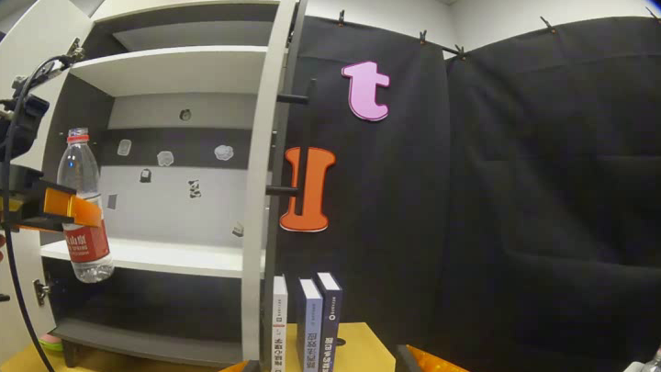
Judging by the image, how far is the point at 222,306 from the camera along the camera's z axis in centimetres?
67.1

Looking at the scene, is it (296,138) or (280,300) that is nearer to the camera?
(280,300)

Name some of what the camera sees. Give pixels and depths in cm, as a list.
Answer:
- cabinet (171, 163): 64.2 cm

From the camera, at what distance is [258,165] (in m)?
0.215

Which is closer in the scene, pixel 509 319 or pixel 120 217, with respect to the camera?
pixel 120 217

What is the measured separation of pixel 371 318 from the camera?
0.927 metres

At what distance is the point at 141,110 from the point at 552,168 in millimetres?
1182

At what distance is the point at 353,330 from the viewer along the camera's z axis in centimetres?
86.3

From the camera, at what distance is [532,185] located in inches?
30.45

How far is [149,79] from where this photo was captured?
54.4cm

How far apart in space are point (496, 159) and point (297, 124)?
682 mm

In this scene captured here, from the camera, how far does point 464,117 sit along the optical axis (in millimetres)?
1026

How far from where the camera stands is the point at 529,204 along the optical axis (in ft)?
2.538

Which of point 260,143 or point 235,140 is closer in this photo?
point 260,143

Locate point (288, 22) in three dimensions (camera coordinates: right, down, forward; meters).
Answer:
(-0.036, -0.177, 0.233)

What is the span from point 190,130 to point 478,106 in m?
0.974

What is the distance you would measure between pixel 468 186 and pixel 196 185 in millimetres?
883

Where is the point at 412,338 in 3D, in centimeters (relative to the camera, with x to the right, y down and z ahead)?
(33.0, 65.4, 95.5)
